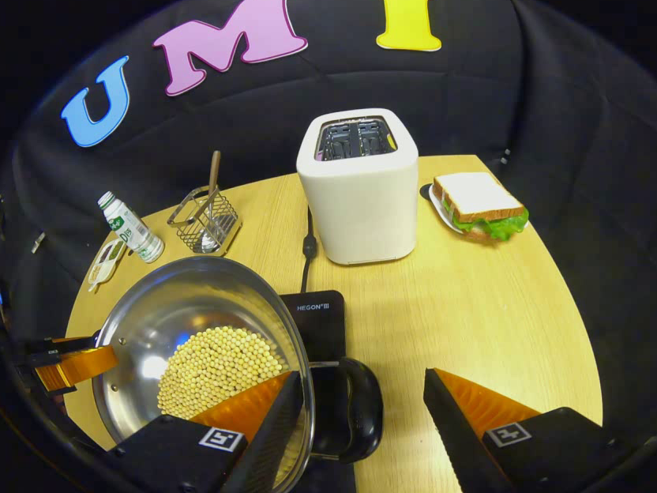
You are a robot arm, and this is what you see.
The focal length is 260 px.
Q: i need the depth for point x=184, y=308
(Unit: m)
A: 0.234
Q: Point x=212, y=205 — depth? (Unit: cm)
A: 39.3
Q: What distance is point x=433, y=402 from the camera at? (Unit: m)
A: 0.103
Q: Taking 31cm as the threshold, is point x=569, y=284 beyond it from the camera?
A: Yep.
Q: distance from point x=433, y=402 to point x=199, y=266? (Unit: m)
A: 0.217
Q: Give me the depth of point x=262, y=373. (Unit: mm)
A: 189
